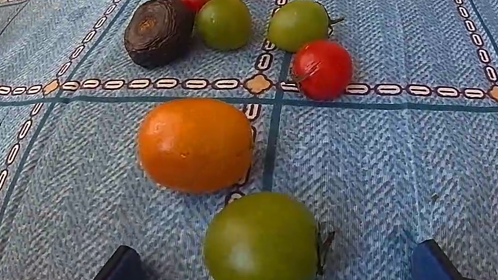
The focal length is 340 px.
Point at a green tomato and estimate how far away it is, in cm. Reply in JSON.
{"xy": [259, 244], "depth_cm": 8.6}
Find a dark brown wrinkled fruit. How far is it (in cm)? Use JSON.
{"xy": [159, 30], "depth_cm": 15.6}
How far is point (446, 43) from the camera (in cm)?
17.3
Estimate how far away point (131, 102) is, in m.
0.156
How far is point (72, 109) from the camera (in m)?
0.152
